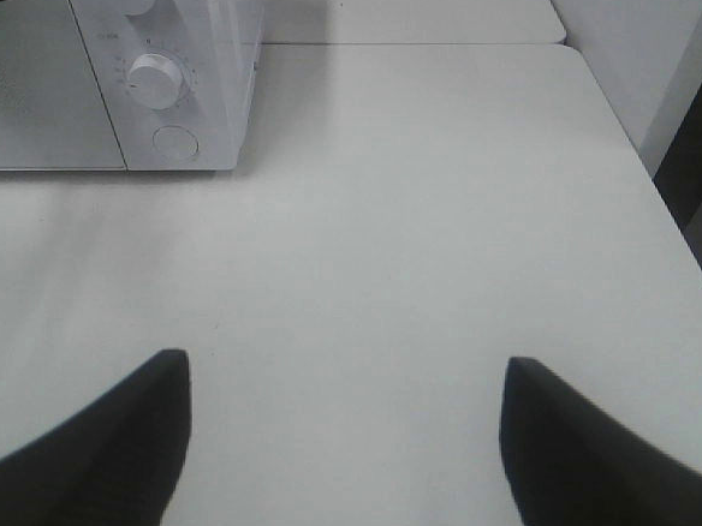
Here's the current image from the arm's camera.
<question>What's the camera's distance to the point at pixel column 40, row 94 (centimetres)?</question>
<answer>Approx. 45.5cm</answer>
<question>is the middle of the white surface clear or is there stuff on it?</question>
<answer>It's clear, with nothing sitting on the middle of it.</answer>
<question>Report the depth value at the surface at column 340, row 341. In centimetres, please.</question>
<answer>Approx. 40.6cm</answer>
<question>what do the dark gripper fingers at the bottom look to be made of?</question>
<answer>They look like black plastic or rubber, though they're too blurry to be certain.</answer>
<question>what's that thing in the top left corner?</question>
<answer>It's a grey appliance-like box with a round knob on its front panel, possibly a small oven or microwave.</answer>
